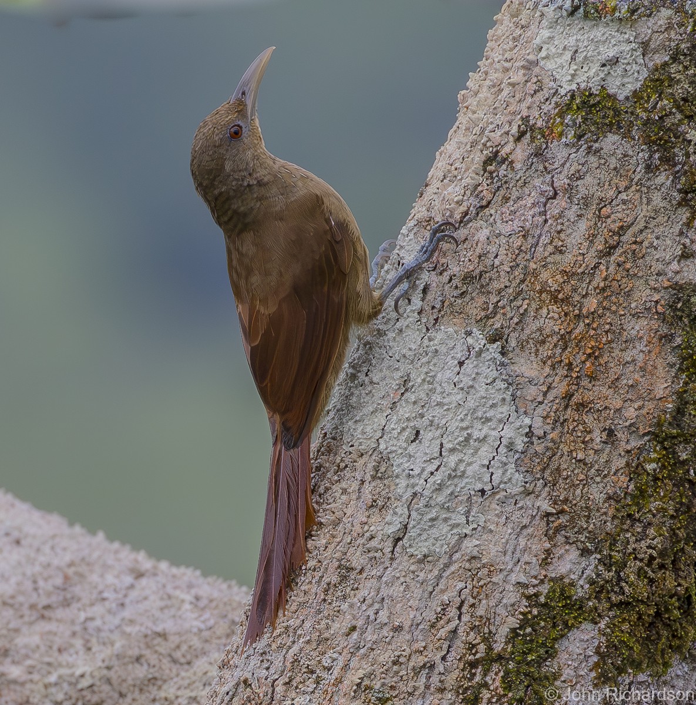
<question>How much distance separates the camera from the brown bird located at [288, 309]?</question>
<answer>0.430 metres</answer>
<question>Tell me the distance from the camera to the spot at pixel [695, 297].</question>
<answer>0.336 metres</answer>
<question>How far into the scene is the spot at pixel [692, 440], counting from the camera?</question>
<answer>0.335 metres</answer>
<question>The spot at pixel [490, 325] — depth?</question>
<answer>0.362 metres</answer>
